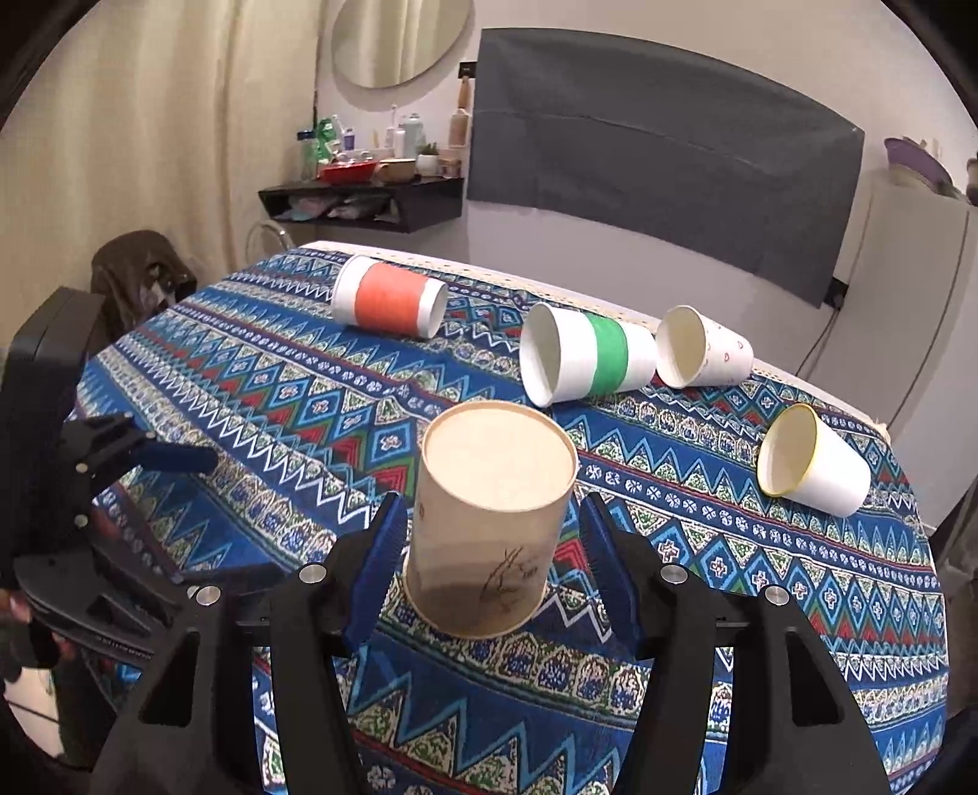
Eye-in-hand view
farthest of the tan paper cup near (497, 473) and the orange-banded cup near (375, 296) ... the orange-banded cup
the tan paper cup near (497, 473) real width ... 0.05 m
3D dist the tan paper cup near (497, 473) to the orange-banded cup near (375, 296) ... 0.24 m
